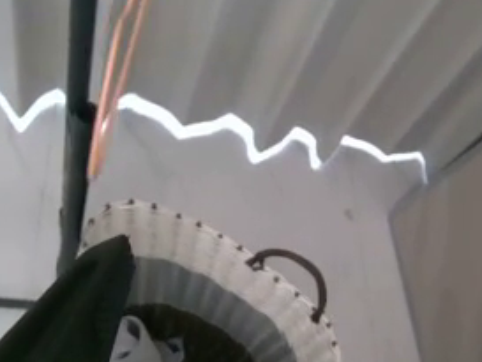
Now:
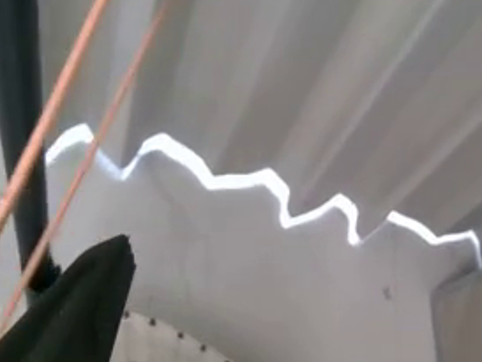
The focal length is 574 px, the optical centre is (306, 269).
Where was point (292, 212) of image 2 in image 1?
[258, 148]
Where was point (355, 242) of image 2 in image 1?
[317, 166]
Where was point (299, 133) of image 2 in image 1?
[255, 71]
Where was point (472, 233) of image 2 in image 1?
[418, 154]
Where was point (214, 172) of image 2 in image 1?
[183, 122]
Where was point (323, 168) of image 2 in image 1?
[281, 106]
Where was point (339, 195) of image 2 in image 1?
[297, 128]
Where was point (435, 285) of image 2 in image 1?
[391, 204]
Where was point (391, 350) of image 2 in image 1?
[357, 263]
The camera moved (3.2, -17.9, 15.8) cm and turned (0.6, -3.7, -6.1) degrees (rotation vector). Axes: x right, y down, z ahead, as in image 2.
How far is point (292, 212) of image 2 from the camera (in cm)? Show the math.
Same point in image 1: (258, 148)
Lens distortion: small
Corrected for the turn = (258, 148) rotated by (-0.6, 3.7, 6.1) degrees = (308, 152)
Shift in y = 152 − 212 = -60 px
Pixels from centre = 152 − 269 = -117 px
Depth = (focal length × move down − pixels from centre × move ahead) / shift = (574 × (-17.9) − (-117) × 15.8) / (-60) = (-10274.6 − (-1848.6)) / (-60) = -8426 / (-60) = 140.4 cm
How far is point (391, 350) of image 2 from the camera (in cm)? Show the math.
Same point in image 1: (357, 263)
Lens distortion: small
Corrected for the turn = (357, 263) rotated by (-0.6, 3.7, 6.1) degrees = (395, 276)
Shift in y = 276 − 350 = -74 px
Pixels from centre = 276 − 269 = 7 px
Depth = (focal length × move down − pixels from centre × move ahead) / shift = (574 × (-17.9) − 7 × 15.8) / (-74) = (-10274.6 − 110.6) / (-74) = -10385.2 / (-74) = 140.3 cm
